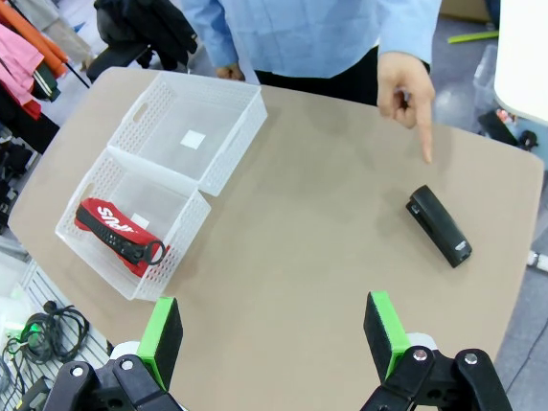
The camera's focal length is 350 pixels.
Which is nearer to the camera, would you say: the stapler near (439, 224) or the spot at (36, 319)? The stapler near (439, 224).
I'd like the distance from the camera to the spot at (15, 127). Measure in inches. 61.9 inches.
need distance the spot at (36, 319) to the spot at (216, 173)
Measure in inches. 27.7 inches.
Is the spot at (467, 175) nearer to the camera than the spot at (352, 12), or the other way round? The spot at (467, 175).
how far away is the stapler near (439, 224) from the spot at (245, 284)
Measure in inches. 11.7 inches.
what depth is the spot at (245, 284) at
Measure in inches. 20.9 inches.
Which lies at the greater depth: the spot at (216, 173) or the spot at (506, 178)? The spot at (216, 173).
